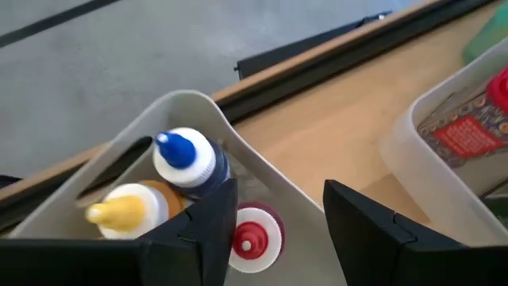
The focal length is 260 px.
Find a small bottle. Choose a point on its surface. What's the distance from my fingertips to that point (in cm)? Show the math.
Where the fingertips would meet: at (280, 190), depth ≈ 11.0 cm
Small bottle: at (191, 165), depth ≈ 11.8 cm
Forward = object depth − fingertip depth = 11.8 − 11.0 = 0.8 cm
Right of the fingertips ≈ -4.0 cm
Down from the fingertips ≈ -1.0 cm
Total distance = √(forward² + right² + down²) = √(0.8² + (-4.0)² + (-1.0)²) = 4.2 cm
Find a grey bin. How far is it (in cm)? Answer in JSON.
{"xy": [305, 266], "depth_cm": 19.3}
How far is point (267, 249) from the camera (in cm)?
10.9
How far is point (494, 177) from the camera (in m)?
0.212
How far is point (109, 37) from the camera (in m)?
1.265
